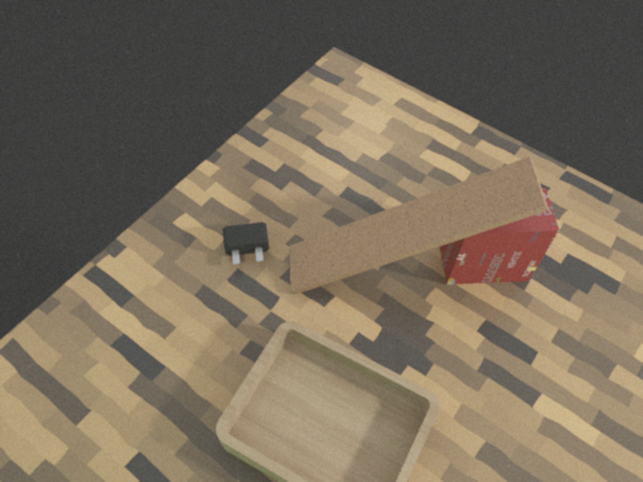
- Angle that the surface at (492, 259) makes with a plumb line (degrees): 0
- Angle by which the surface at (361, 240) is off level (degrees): 31
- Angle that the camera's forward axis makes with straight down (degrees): 33
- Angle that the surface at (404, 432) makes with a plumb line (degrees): 90
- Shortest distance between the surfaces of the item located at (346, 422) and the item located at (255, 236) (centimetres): 7.4
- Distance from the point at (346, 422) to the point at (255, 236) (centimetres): 19.1
